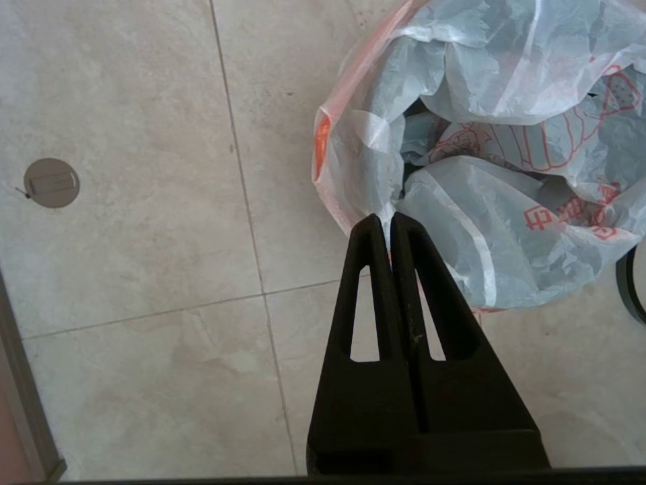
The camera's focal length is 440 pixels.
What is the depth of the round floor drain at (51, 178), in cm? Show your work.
True size ≈ 5.9 cm
Endpoints: (51, 158), (51, 207)
Size in pixels = 207 − 158 = 49 px
Distance from the camera = focal length × true size ÷ size in pixels = 440 × 5.9 ÷ 49 = 53.0 cm
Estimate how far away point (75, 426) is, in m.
0.578
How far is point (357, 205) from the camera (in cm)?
31.8
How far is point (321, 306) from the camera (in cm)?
61.0
